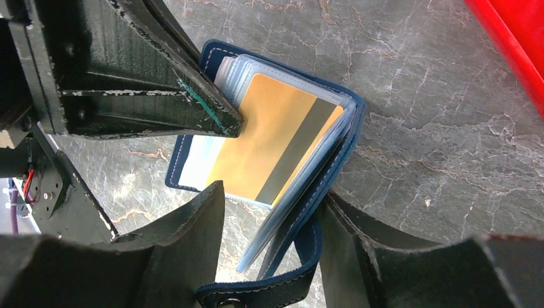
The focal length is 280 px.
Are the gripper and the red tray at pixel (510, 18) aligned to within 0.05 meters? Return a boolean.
false
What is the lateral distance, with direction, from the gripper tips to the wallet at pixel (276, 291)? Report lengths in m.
0.004 meters right
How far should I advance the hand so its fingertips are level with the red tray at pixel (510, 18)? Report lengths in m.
0.032 meters
